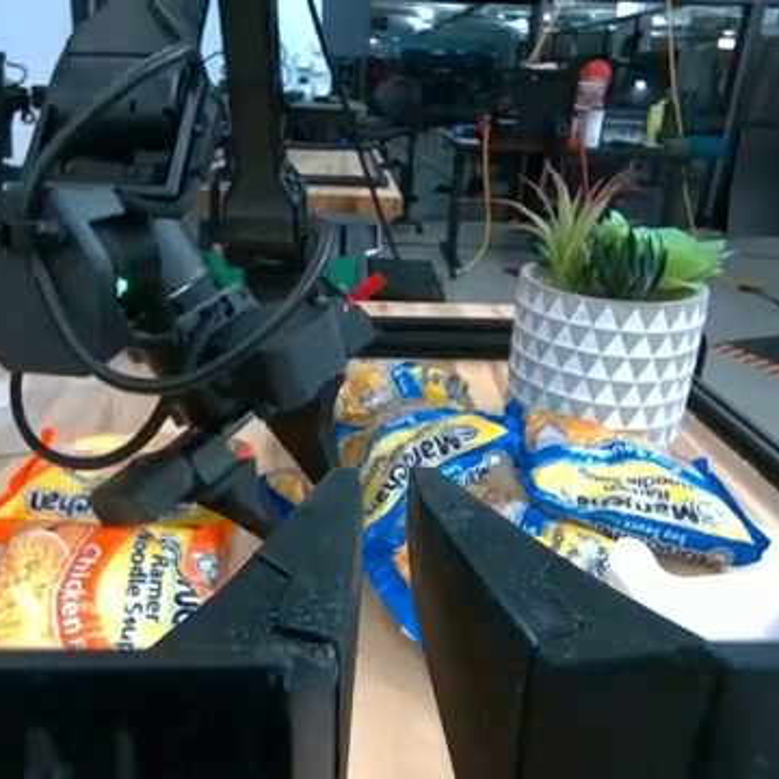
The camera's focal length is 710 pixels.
Which way would a fan aimed from the blue-and-yellow noodle packet at (602, 477) at the orange packet at (98, 585) push the air, right or left as seen by the camera?
Answer:
Left.
If the orange packet at (98, 585) were moved halfway toward the blue-and-yellow noodle packet at (602, 477), would it then be left of the blue-and-yellow noodle packet at (602, 477) in the camera's view?
Answer:
Yes.
